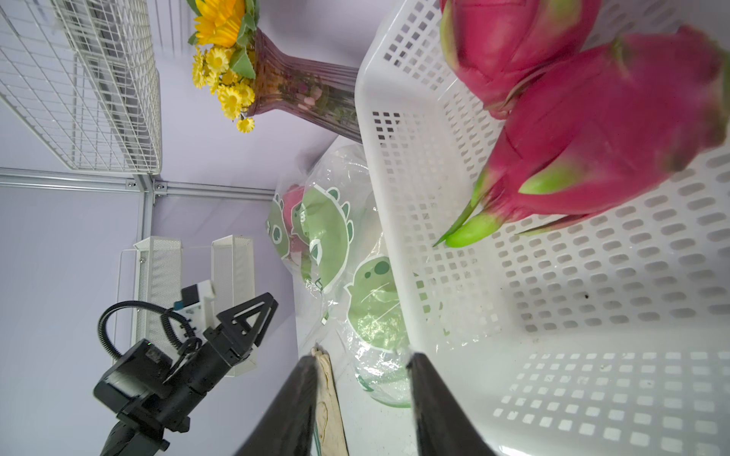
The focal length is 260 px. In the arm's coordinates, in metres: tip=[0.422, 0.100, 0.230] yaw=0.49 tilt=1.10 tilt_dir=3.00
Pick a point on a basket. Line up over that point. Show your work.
Basket: at (553, 315)
Where the gripper would land: (583, 304)
Error right in the image ≈ -0.021 m
Error up in the image ≈ -0.012 m
Image right, in the arm's axes = (cos(yaw), sin(yaw)) = (cos(0.49), sin(0.49)) = (0.882, 0.471)
Image up, in the arm's axes = (-sin(yaw), cos(yaw)) = (-0.471, 0.882)
Move = error right × image right + error up × image up = -0.021 × (0.882, 0.471) + (-0.012) × (-0.471, 0.882) = (-0.013, -0.020) m
Goal = tip + move = (0.422, 0.100) + (-0.013, -0.020) = (0.409, 0.080) m
Distance to move = √((-0.013)² + (-0.020)²) = 0.024 m
Lined up to begin with (within 0.02 m)? 0.024 ≥ 0.02, so no
